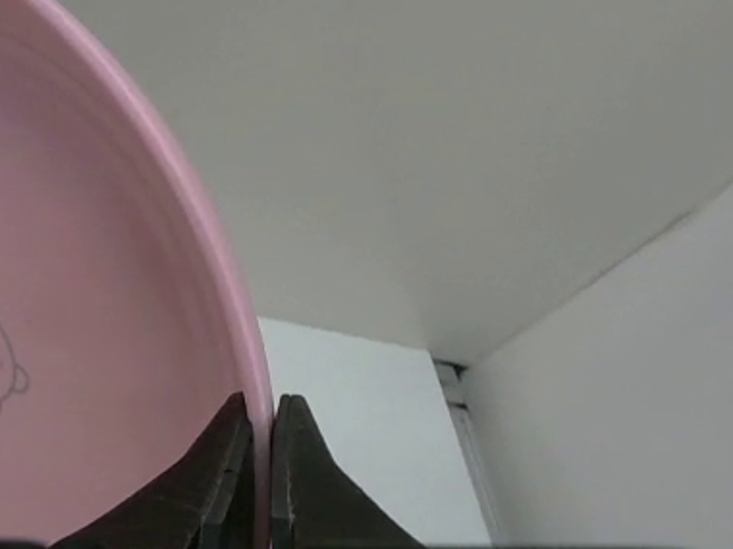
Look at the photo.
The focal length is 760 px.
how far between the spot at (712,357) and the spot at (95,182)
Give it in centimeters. 68.5 centimeters
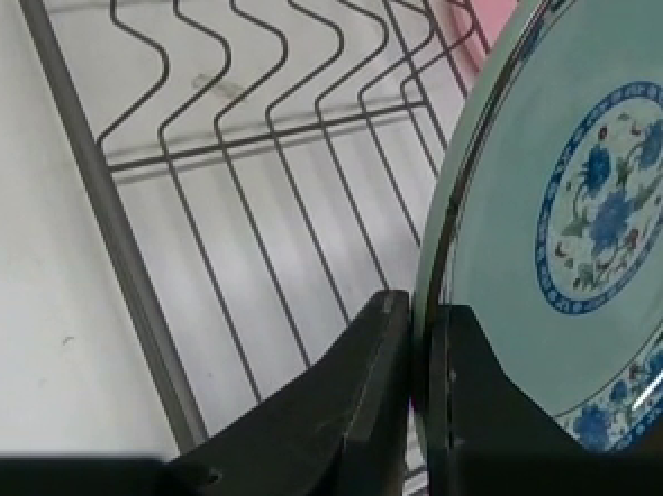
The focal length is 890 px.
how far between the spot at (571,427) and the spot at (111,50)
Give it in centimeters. 34.8 centimeters
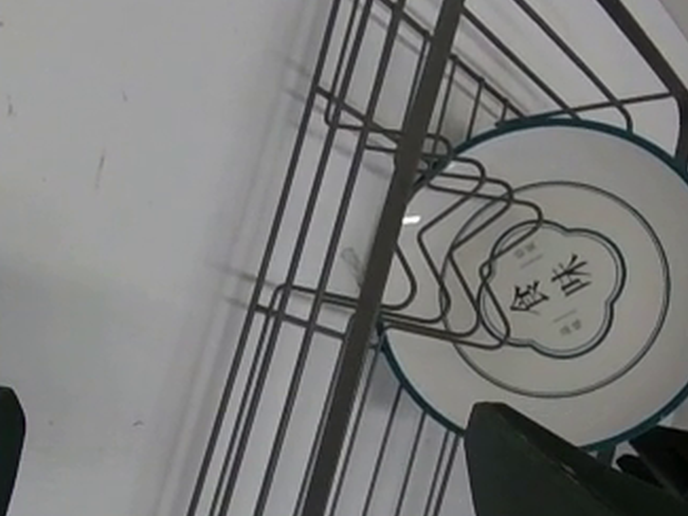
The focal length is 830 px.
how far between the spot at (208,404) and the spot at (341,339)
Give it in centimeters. 9.4 centimeters
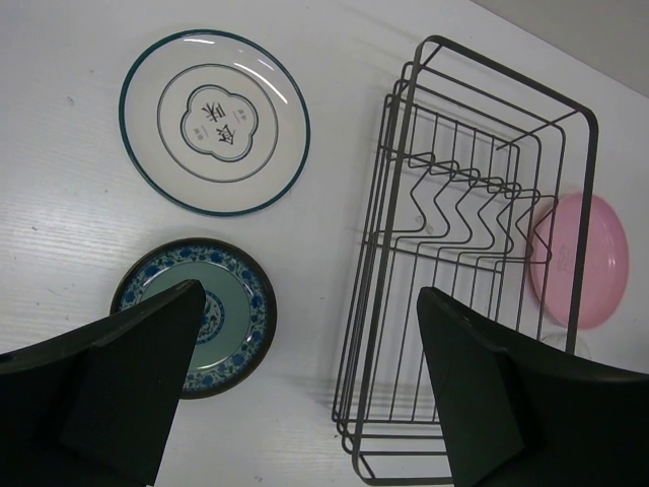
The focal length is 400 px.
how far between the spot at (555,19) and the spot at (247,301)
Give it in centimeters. 54.6 centimeters
